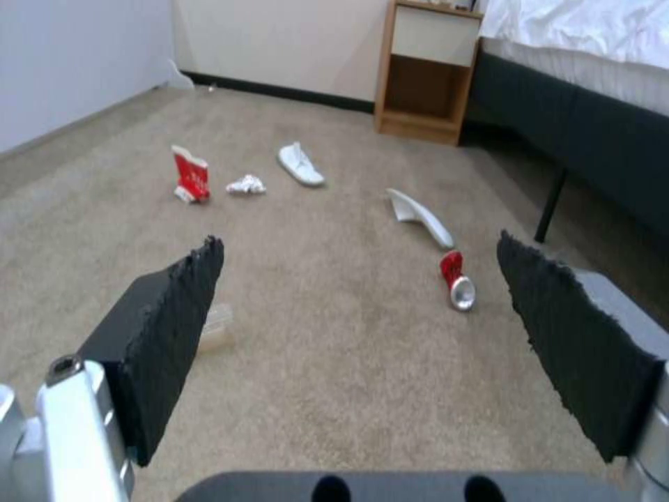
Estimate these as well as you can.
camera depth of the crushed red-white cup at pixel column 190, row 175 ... 89.5 centimetres
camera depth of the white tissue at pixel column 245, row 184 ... 97.0 centimetres
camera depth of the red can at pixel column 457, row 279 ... 72.8 centimetres
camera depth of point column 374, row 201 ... 106.6 centimetres
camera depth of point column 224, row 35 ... 178.2 centimetres
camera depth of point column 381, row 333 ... 64.3 centimetres
